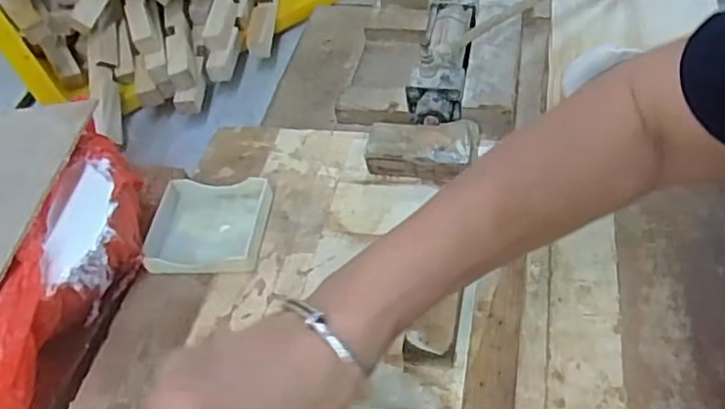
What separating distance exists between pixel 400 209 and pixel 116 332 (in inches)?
7.87

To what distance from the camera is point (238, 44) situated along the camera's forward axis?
0.66 m

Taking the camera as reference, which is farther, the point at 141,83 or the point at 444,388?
the point at 141,83

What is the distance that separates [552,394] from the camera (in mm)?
361

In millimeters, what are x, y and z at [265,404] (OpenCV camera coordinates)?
(-34, 75, 250)

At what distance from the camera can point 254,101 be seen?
2.044 ft

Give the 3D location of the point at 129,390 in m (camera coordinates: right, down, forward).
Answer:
(-0.137, 0.111, 0.415)

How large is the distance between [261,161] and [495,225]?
272mm

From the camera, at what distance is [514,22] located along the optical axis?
0.53 metres

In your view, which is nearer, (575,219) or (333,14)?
(575,219)

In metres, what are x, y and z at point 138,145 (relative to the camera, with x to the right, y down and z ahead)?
(-0.203, -0.057, 0.617)

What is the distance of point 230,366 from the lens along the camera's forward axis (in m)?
0.25

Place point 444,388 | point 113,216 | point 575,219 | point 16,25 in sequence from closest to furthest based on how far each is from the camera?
point 575,219, point 444,388, point 113,216, point 16,25

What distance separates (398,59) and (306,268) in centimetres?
23.2

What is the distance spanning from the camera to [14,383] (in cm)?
36.6

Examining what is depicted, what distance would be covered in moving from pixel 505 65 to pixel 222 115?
0.28 metres

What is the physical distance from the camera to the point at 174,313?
44.0 centimetres

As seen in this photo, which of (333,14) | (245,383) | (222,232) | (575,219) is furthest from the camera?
(333,14)

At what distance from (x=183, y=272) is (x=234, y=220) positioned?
0.165ft

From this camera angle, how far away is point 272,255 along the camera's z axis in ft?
1.50

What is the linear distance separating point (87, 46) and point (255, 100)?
15.5 cm

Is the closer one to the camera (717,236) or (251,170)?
(717,236)

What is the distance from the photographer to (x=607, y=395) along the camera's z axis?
35.3 cm
